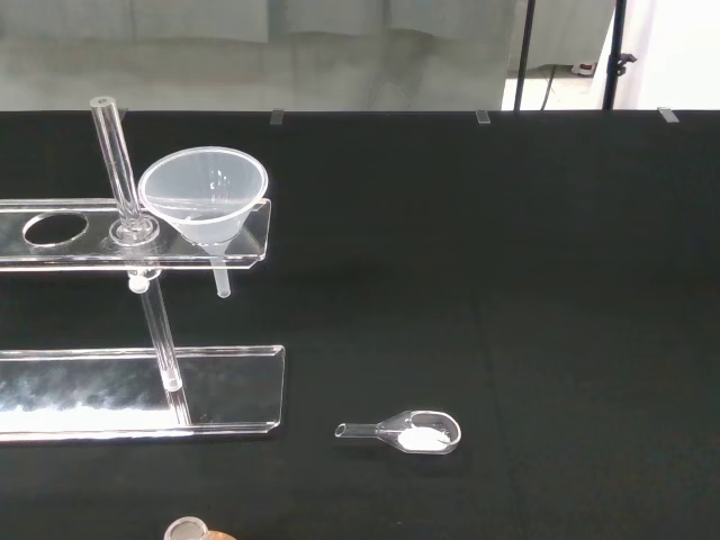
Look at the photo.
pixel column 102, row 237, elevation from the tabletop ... 0.182m
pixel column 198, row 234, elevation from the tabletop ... 0.201m
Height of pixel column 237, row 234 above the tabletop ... 0.187m
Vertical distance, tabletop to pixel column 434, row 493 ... 0.000m
